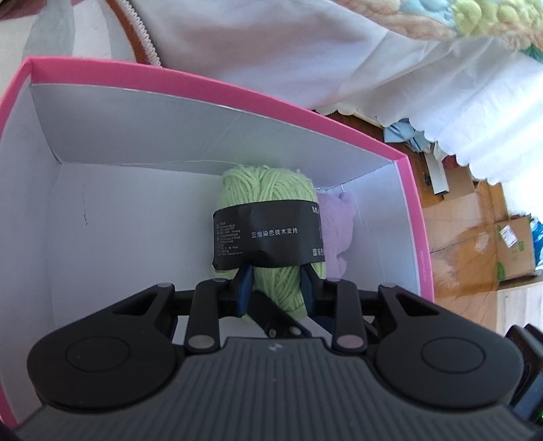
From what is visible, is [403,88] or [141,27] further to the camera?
[403,88]

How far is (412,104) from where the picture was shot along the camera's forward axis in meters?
0.299

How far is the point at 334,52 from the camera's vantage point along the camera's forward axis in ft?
0.503

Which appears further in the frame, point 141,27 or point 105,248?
point 105,248

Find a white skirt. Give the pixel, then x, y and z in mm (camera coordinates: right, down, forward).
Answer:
(441, 85), at (227, -167, 257)

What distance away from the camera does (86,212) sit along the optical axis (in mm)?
147

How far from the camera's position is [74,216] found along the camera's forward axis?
141 millimetres

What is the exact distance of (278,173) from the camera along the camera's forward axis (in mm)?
173

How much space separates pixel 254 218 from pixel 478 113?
0.337 metres

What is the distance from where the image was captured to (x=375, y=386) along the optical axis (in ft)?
0.140

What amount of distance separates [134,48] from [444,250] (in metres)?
0.652

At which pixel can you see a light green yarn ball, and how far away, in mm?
[268,200], 155 mm

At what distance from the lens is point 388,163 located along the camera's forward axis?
0.224 metres

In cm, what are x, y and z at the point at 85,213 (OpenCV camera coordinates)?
(-13.7, 0.3, 14.7)

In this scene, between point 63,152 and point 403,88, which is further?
point 403,88

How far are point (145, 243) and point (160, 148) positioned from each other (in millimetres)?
70

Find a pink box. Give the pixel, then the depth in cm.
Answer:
(204, 85), 10.6 cm

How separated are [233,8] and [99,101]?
10.0 cm

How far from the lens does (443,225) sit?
0.518 m

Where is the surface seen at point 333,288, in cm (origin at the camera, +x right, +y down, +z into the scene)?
(2.6, 3.4, 10.4)

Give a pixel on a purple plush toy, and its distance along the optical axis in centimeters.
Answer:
(336, 231), 23.3 centimeters
